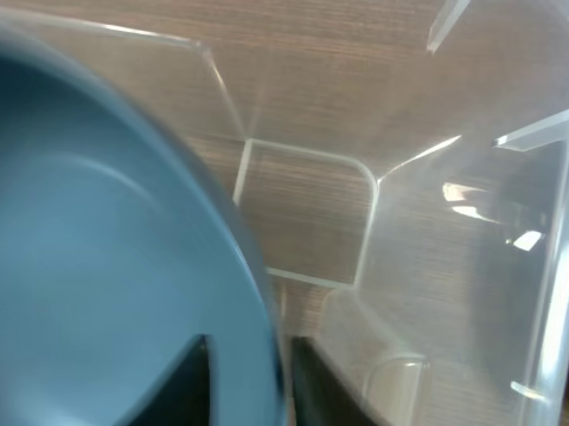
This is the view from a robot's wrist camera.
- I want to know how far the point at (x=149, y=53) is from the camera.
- 0.222 m.
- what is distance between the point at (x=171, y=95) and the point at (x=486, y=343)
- 0.222 m.
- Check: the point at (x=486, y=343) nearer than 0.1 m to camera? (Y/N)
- N.
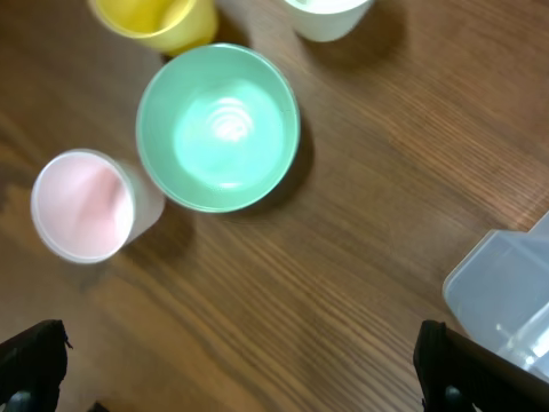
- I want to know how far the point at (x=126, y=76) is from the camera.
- 0.317 m.
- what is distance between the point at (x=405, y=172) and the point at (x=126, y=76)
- 0.249 m.
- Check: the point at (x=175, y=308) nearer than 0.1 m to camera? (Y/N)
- N.
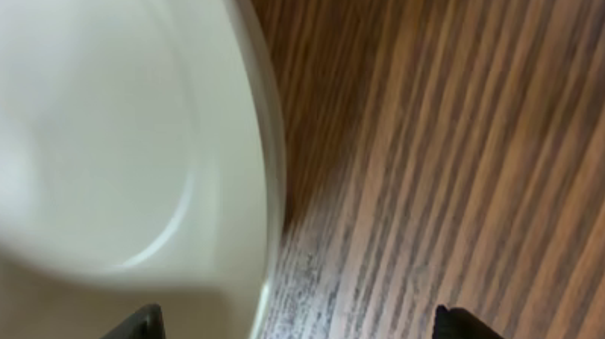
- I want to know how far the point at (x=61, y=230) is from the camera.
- 0.177 m.
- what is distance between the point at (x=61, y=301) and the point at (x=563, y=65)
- 0.177 m.
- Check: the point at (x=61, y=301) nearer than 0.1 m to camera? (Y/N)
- N.
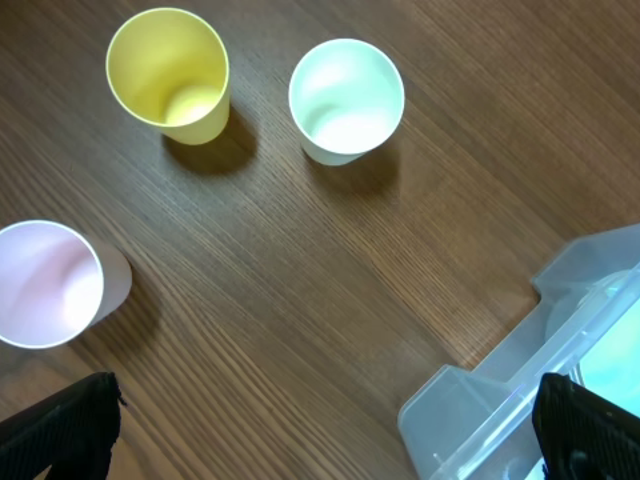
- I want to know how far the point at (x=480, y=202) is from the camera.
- 0.374 m.
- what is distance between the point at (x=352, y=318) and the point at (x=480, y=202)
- 0.150 m.
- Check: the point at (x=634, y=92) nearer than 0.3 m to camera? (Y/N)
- N.
